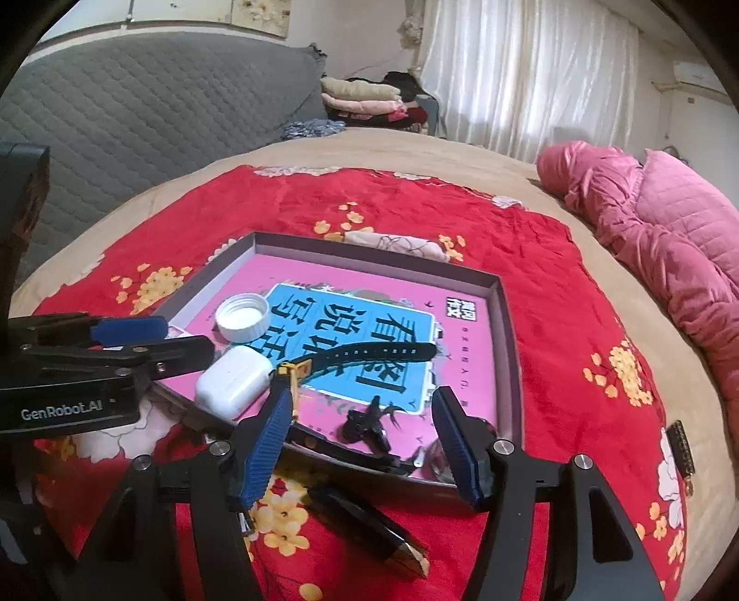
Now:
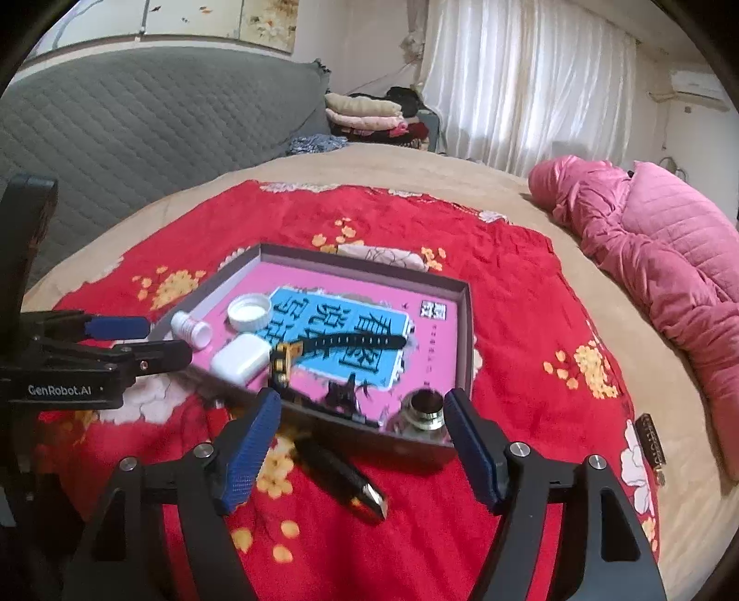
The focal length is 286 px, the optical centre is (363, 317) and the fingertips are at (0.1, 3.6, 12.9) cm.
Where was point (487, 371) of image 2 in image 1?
[527, 381]
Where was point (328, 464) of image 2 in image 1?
[351, 514]
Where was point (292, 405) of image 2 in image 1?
[300, 445]
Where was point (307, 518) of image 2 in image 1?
[330, 579]
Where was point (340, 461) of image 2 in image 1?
[366, 510]
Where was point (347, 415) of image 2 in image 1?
[371, 450]
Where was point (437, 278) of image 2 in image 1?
[461, 270]
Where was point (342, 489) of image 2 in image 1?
[371, 544]
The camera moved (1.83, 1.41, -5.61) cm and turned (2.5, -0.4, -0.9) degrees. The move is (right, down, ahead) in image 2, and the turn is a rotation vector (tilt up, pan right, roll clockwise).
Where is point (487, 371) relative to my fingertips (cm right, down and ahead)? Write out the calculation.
Match in image 1: (527, 381)
Lens distortion: too large to triangulate
Depth ~ 27.2 cm
Right of the camera ~ 12.8 cm
Down from the camera ~ 5.5 cm
From the fingertips = (right, down, depth) - fingertips = (12.8, 5.5, 27.2) - (0.1, 3.6, 12.9) = (12.7, 1.9, 14.3) cm
Between the fingers? no
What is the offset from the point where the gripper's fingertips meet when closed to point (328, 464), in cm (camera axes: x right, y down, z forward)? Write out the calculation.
Match in image 1: (351, 514)
Lens distortion: too large to triangulate
Depth ~ 18.2 cm
Right of the camera ~ -2.5 cm
Down from the camera ~ 10.3 cm
From the fingertips = (right, down, depth) - fingertips = (-2.5, 10.3, 18.2) - (0.1, 3.6, 12.9) = (-2.6, 6.7, 5.3) cm
Between the fingers? no
